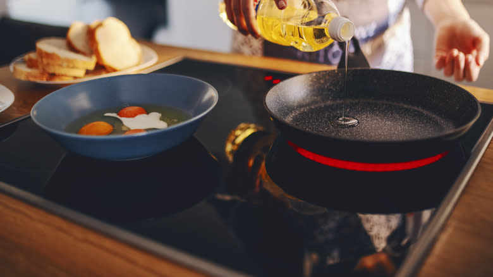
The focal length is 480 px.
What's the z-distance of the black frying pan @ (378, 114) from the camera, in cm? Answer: 59.5 centimeters
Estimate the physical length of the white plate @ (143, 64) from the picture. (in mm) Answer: 269 millimeters
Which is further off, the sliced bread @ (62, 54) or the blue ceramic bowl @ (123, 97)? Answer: The sliced bread
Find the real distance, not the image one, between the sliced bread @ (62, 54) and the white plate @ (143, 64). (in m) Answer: 0.131 meters
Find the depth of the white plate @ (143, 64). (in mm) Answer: 835 millimeters
